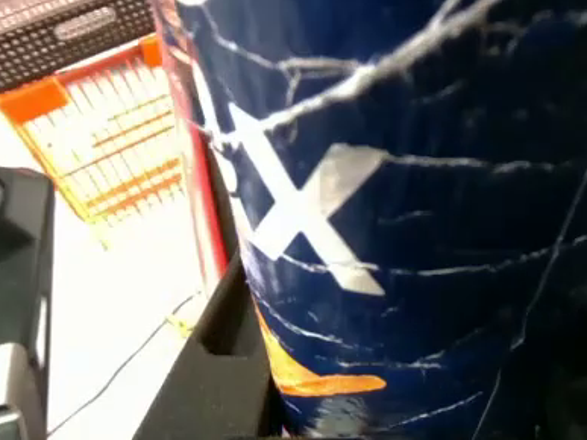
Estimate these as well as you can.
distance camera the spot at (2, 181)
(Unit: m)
It's 0.488 m away.
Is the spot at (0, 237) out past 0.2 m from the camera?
yes
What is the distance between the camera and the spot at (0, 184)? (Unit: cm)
Somewhere near 48.4 cm.
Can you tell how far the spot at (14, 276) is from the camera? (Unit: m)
The depth is 0.441 m.
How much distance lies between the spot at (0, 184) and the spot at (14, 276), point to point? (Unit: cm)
Close to 9.7 cm.
